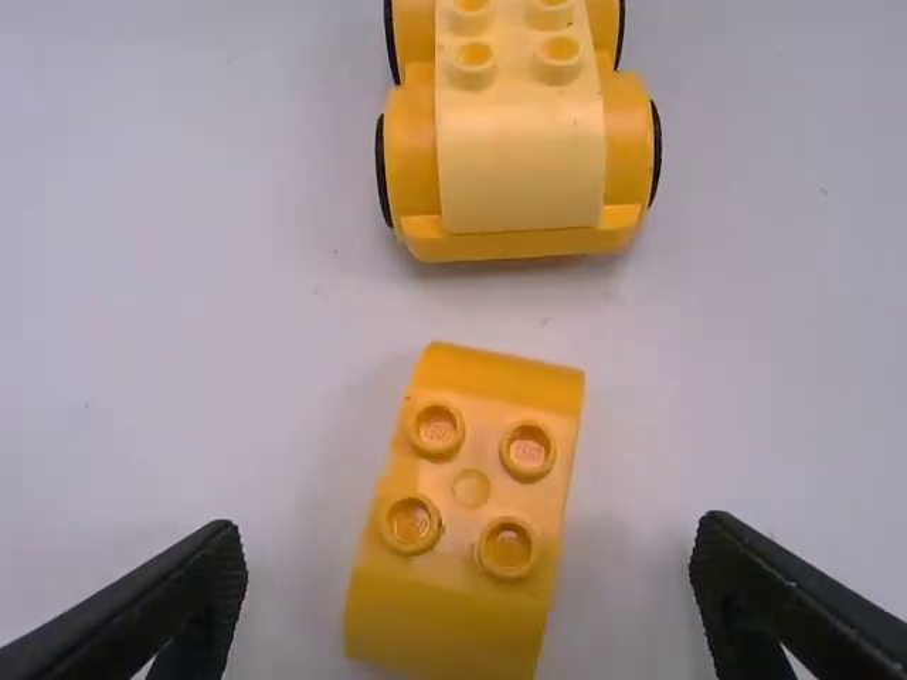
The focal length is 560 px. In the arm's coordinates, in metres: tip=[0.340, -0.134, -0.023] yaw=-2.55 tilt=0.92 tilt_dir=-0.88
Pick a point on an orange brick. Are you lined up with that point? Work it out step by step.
Orange brick: pixel (468, 488)
Spot straight below the gripper: (468, 546)
Error right in the image ~ 0.000 m
Error up in the image ~ 0.009 m
Image right, in the arm's axes = (cos(yaw), sin(yaw)) = (cos(-2.55), sin(-2.55)) = (-0.830, -0.558)
Image up, in the arm's axes = (-sin(yaw), cos(yaw)) = (0.558, -0.830)
Move = error right * image right + error up * image up = 0.000 * (-0.830, -0.558) + 0.009 * (0.558, -0.830) = (0.005, -0.007) m
Target = tip + move = (0.340, -0.134) + (0.005, -0.007) = (0.345, -0.141) m
Distance to move = sqrt(0.005**2 + (-0.007)**2) = 0.009 m
Lined up (within 0.02 m)? 0.009 < 0.02, so yes
